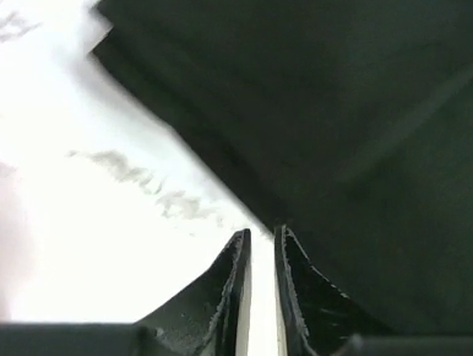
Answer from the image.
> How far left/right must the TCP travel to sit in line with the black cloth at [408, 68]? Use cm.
5.5 centimetres right.
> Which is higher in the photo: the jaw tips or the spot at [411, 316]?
The jaw tips.
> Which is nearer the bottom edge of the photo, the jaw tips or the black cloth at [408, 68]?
The jaw tips.
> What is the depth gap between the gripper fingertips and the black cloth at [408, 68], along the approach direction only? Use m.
0.067 metres.
